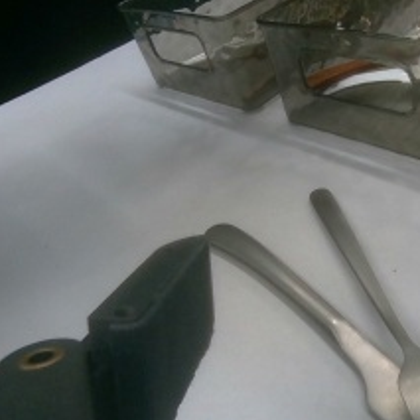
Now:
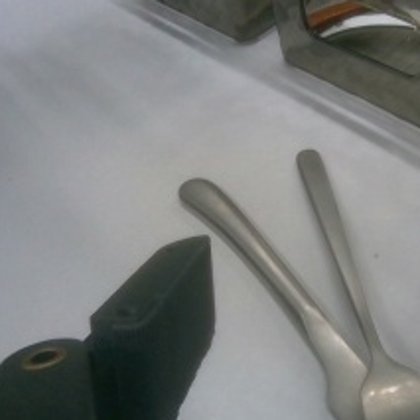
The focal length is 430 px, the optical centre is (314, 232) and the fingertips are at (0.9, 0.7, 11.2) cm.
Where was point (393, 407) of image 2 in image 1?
out of view
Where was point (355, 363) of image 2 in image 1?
[389, 365]
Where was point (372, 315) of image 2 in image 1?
[399, 320]
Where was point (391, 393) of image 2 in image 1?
out of view
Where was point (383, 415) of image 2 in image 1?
out of view
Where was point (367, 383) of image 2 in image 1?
[403, 374]
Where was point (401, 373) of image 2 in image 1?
out of view
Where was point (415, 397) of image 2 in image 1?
out of view
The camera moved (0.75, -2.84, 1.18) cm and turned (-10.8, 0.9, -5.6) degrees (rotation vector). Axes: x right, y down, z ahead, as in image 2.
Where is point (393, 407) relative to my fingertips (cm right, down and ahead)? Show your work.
Same point in image 1: out of view, so can't triangulate
Estimated depth ≈ 14.1 cm
Right of the camera = (x - centre x) * depth / focal length = (393 - 314) * 14.1 / 430 = 2.6 cm
Down from the camera = (y - centre y) * depth / focal length = (407 - 232) * 14.1 / 430 = 5.7 cm
Offset = (right, down, depth) - fingertips = (2.6, 5.7, 14.1) - (0.9, 0.7, 11.2) = (1.7, 5.0, 2.9) cm
Between the fingers? no
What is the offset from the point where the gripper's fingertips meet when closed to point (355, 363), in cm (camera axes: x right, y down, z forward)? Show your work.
Same point in image 1: (389, 365)
Lens distortion: small
With the camera's turn undone = (389, 365) rotated by (10.8, -0.9, 5.6) degrees = (370, 286)
Parallax in y = 286 - 363 = -77 px
Pixels from centre = 286 - 232 = 54 px
Depth = (focal length * move down - pixels from centre * move ahead) / parallax = (430 * (-2.84) - 54 * 1.18) / (-77) = (-1221.2 - 63.72) / (-77) = -1284.92 / (-77) = 16.7 cm
Right of the camera = (x - centre x) * depth / focal length = (355 - 314) * 16.7 / 430 = 1.6 cm
Down from the camera = (y - centre y) * depth / focal length = (363 - 232) * 16.7 / 430 = 5.1 cm
Offset = (right, down, depth) - fingertips = (1.6, 5.1, 16.7) - (0.9, 0.7, 11.2) = (0.7, 4.4, 5.5) cm
Between the fingers? no
